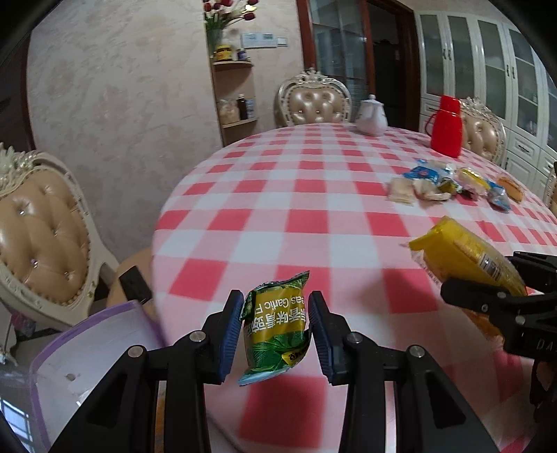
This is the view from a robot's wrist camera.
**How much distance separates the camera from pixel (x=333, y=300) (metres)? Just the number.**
0.180

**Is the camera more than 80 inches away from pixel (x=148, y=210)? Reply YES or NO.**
NO

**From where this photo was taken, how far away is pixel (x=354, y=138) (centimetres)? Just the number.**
64.1

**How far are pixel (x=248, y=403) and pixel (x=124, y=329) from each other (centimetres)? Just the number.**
19.4

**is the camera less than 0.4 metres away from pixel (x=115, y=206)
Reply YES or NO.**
NO

